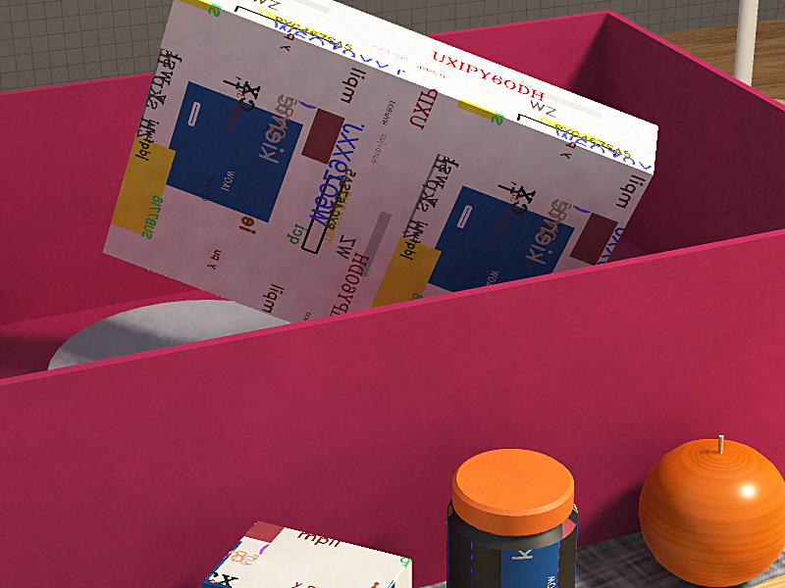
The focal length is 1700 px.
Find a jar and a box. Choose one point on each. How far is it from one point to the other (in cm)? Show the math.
Jar: at (511, 522), depth: about 80.1 cm
Box: at (361, 164), depth: about 98.0 cm
Offset across the image: about 19.8 cm
Depth offset = 98.0 - 80.1 = 17.9 cm
Straight-line distance = sqrt(offset across the image^2 + depth offset^2) = sqrt(19.8^2 + 17.9^2) = 26.7 cm
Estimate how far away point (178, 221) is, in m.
1.03
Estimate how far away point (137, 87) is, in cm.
115.4
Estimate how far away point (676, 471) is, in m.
0.89
